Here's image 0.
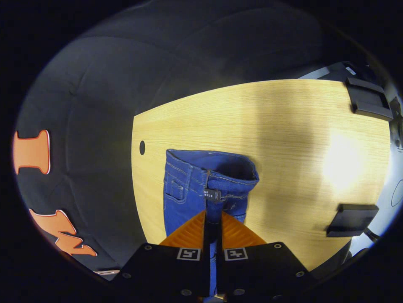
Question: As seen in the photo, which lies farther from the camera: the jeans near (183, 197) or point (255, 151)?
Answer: jeans near (183, 197)

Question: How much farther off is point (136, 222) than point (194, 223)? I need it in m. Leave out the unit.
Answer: 0.451

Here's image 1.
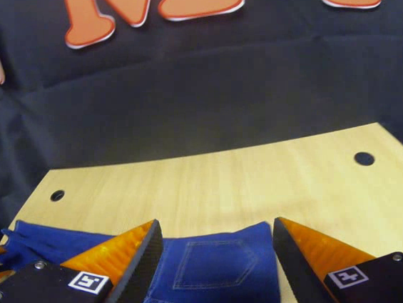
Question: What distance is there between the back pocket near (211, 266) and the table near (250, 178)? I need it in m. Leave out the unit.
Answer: 0.258

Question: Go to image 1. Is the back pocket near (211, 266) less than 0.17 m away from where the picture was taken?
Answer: no

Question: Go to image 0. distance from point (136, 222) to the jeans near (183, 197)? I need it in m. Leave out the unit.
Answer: 0.526

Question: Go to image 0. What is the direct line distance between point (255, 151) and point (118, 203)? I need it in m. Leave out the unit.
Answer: 0.624

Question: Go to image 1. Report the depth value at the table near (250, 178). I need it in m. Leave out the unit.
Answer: 0.523

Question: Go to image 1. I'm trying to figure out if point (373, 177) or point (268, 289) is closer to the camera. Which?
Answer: point (268, 289)

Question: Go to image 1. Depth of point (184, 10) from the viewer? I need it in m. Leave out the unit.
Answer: 0.333

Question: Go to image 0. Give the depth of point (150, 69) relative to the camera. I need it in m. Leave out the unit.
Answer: 0.452

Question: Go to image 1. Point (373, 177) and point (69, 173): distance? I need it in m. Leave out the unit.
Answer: 0.895

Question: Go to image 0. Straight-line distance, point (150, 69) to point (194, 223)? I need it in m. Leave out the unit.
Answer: 0.631

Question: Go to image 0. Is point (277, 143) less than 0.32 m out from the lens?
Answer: yes

